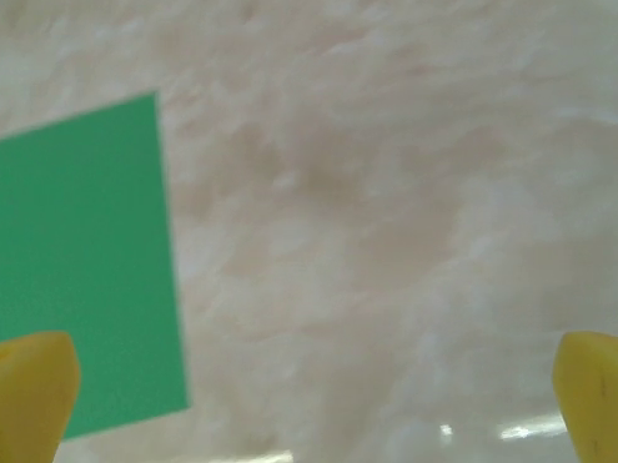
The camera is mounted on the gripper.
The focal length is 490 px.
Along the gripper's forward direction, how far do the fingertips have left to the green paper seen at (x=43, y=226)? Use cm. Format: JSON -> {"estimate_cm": 16.8}
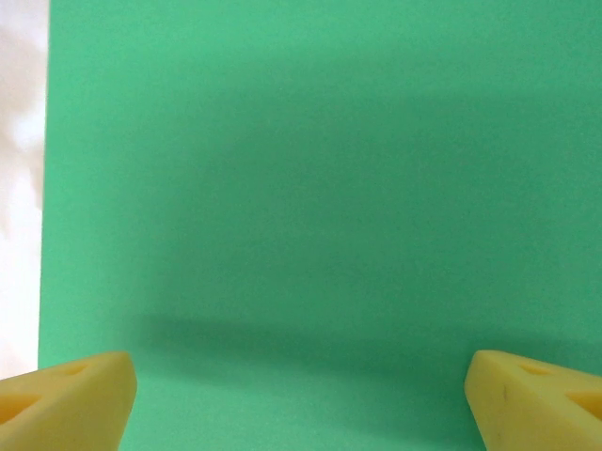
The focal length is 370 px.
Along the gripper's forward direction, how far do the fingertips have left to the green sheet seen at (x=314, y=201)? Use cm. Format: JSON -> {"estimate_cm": 2.5}
